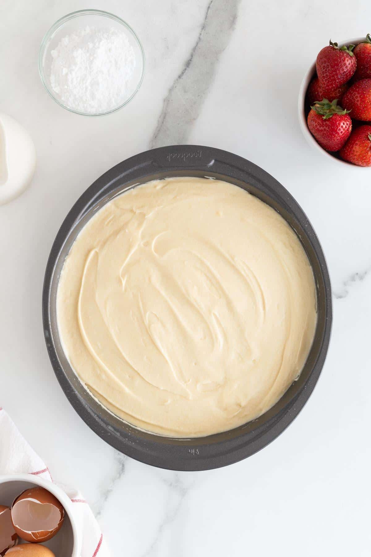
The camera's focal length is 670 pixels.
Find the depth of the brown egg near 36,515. 53.9cm
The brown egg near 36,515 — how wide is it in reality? 4.3cm
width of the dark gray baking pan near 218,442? 24.6cm
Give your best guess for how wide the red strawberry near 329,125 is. 3.5cm
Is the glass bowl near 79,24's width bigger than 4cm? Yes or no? yes
